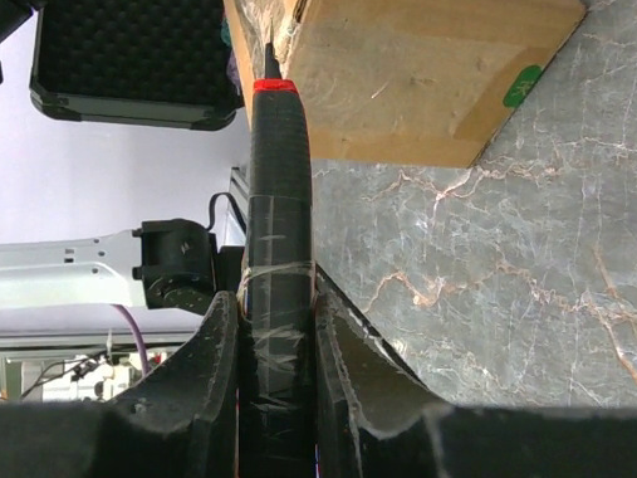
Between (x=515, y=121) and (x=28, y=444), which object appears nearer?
(x=28, y=444)

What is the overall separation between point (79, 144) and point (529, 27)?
0.690m

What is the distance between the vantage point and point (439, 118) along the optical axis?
253mm

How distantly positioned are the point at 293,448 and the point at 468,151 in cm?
20.8

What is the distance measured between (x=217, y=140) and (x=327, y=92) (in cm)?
63.4

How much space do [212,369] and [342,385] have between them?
22 millimetres

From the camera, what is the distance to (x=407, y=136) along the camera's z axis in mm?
258

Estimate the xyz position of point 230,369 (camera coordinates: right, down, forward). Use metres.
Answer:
(-0.015, 0.022, 0.092)

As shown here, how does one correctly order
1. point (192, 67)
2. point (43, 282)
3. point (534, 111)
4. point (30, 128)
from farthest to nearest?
1. point (30, 128)
2. point (192, 67)
3. point (43, 282)
4. point (534, 111)

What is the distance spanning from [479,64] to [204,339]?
180mm

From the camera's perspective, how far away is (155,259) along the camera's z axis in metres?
0.511

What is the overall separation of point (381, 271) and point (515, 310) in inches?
5.35

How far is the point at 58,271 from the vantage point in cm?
48.8

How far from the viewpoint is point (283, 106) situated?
0.148 meters

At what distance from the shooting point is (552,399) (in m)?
0.237

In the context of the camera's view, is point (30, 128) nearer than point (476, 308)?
No

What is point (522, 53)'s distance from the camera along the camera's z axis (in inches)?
9.13

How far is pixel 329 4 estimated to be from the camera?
0.629 feet

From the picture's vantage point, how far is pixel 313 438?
0.110 meters

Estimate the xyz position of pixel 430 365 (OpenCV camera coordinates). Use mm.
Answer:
(65, 74, 324)

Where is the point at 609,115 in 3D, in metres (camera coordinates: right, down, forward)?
(0.112, -0.048, 0.214)

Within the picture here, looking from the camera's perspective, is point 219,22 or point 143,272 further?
point 219,22

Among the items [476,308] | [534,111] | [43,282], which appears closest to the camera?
[534,111]
